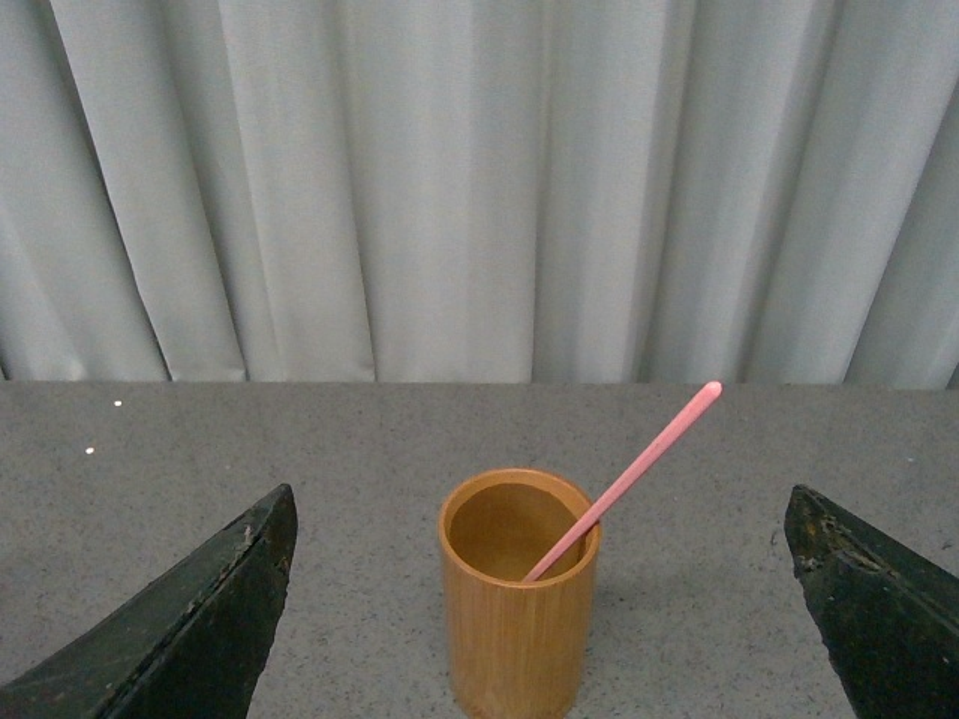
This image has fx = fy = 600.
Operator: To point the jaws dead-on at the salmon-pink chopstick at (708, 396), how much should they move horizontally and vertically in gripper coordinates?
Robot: right: 71 mm, down: 42 mm
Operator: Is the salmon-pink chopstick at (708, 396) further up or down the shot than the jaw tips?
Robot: up
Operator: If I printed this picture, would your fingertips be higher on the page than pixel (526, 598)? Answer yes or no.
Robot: yes
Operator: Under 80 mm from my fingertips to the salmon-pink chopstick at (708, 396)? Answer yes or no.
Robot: no
